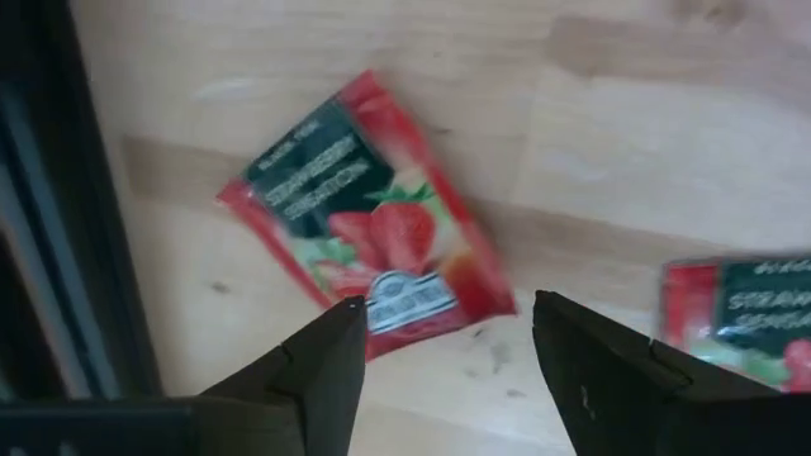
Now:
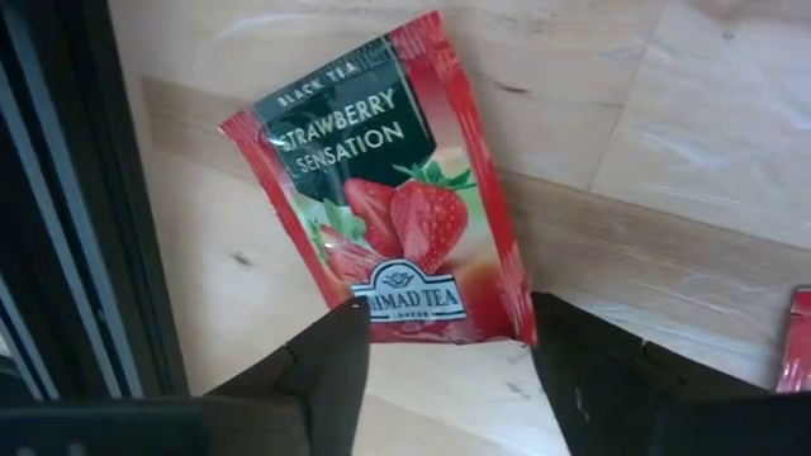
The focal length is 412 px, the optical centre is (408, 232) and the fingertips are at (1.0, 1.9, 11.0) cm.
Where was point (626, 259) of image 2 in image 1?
[543, 254]
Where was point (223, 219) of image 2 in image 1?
[199, 253]
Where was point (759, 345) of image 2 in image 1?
[649, 310]
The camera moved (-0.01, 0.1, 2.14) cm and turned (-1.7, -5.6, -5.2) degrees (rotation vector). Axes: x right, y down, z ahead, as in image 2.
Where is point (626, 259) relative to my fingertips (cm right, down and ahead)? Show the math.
In image 1: (543, 254)
Lens distortion: small
With the camera's turn undone = (543, 254) rotated by (1.7, 5.6, 5.2) degrees = (587, 257)
Shift in x = 587 - 626 = -39 px
Pixels from centre = 587 - 408 = 179 px
Depth = (focal length × move right - pixels from centre × move ahead) / shift = (412 × (-0.01) - 179 × 2.14) / (-39) = (-4.12 - 383.06) / (-39) = -387.18 / (-39) = 9.9 cm
Right of the camera = (x - centre x) × depth / focal length = (626 - 408) × 9.9 / 412 = 5.2 cm
Down from the camera = (y - centre y) × depth / focal length = (259 - 232) × 9.9 / 412 = 0.6 cm
Offset = (right, down, depth) - fingertips = (5.2, 0.6, 9.9) - (1.0, 1.9, 11.0) = (4.2, -1.3, -1.1) cm
Between the fingers? maybe
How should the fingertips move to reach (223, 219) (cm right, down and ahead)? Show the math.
In image 1: (199, 253)
Lens distortion: small
With the camera's turn undone = (199, 253) rotated by (1.7, 5.6, 5.2) degrees = (247, 224)
Shift in x = 247 - 223 = 24 px
Pixels from centre = 247 - 408 = -161 px
Depth = (focal length × move right - pixels from centre × move ahead) / shift = (412 × (-0.01) - (-161) × 2.14) / 24 = (-4.12 - (-344.54)) / 24 = 340.42 / 24 = 14.2 cm
Right of the camera = (x - centre x) × depth / focal length = (223 - 408) × 14.2 / 412 = -6.4 cm
Down from the camera = (y - centre y) × depth / focal length = (219 - 232) × 14.2 / 412 = -0.4 cm
Offset = (right, down, depth) - fingertips = (-6.4, -0.4, 14.2) - (1.0, 1.9, 11.0) = (-7.4, -2.3, 3.2) cm
Between the fingers? no
